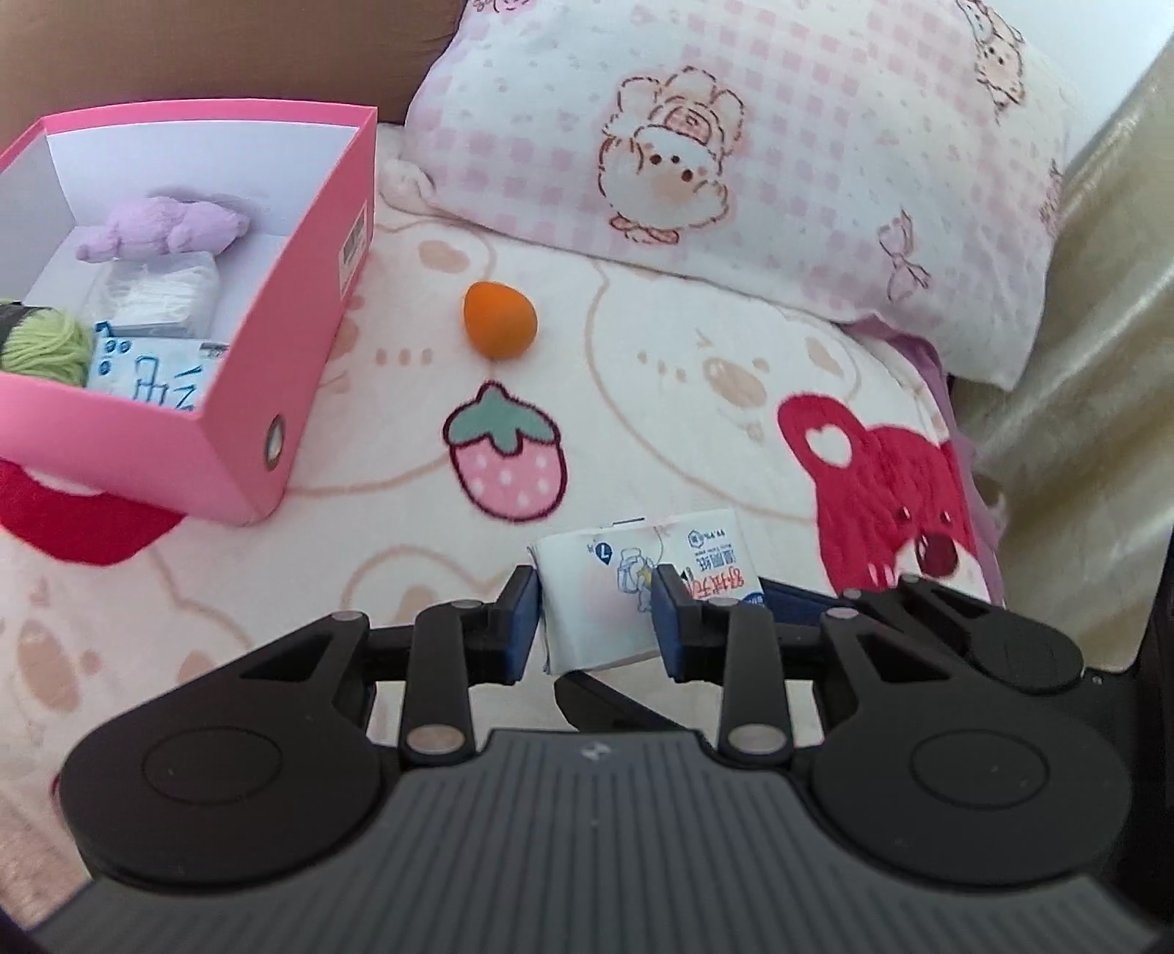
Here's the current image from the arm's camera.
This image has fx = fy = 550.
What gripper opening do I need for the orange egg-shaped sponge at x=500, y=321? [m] around 0.043 meters
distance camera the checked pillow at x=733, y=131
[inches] around 13.4 inches
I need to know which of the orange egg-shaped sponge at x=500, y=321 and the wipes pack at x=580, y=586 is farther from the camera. the orange egg-shaped sponge
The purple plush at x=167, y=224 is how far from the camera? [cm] around 23.5 centimeters
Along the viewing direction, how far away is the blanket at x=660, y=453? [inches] around 12.3 inches
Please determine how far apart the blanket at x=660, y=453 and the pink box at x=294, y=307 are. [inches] around 8.2 inches
